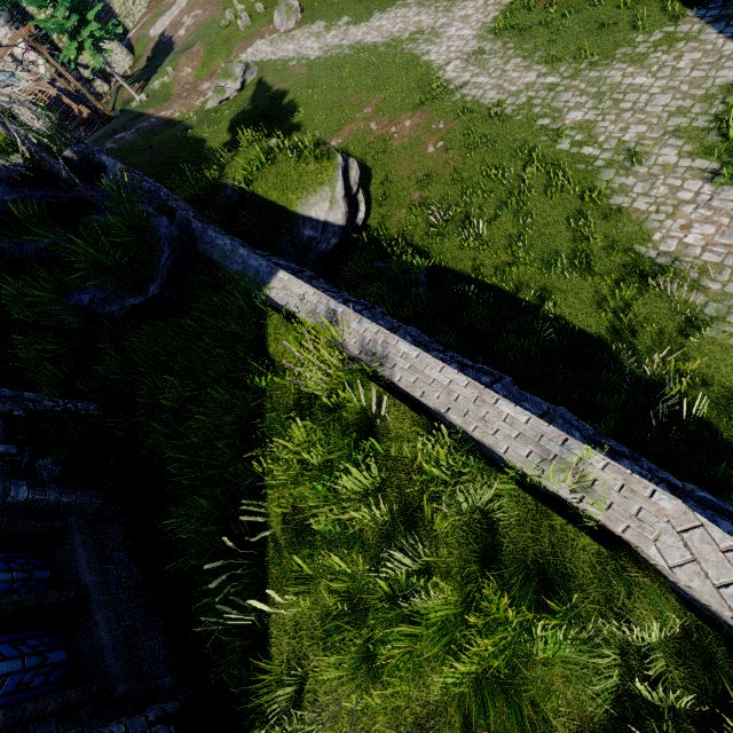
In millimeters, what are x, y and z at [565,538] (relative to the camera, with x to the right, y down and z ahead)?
(1766, 1532, 3258)

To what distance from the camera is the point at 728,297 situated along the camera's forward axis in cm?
763

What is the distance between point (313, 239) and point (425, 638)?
949 centimetres

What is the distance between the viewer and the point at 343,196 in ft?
34.2

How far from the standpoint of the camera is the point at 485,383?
523cm

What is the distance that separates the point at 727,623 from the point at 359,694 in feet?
10.2

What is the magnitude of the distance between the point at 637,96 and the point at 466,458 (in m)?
13.1

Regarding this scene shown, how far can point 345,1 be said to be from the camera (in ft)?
74.8

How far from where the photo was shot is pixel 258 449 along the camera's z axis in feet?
16.5

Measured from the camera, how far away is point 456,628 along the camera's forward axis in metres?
3.23

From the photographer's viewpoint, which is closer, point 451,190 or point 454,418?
point 454,418

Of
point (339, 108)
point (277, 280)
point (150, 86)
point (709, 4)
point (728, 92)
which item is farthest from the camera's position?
point (150, 86)

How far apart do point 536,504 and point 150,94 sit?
42440 mm

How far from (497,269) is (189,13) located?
50081 millimetres

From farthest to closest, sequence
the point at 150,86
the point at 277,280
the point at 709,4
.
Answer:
the point at 150,86 → the point at 709,4 → the point at 277,280

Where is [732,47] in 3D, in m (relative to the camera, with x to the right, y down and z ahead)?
(9.96, -8.68, 9.98)

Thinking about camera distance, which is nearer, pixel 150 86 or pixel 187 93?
pixel 187 93

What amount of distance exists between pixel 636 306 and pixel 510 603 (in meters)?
8.01

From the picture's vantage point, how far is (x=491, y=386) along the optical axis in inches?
205

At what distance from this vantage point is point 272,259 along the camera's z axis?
8.75m

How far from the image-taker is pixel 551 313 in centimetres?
916

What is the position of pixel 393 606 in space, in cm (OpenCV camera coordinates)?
(25, 222, 339)

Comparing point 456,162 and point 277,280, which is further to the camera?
point 456,162
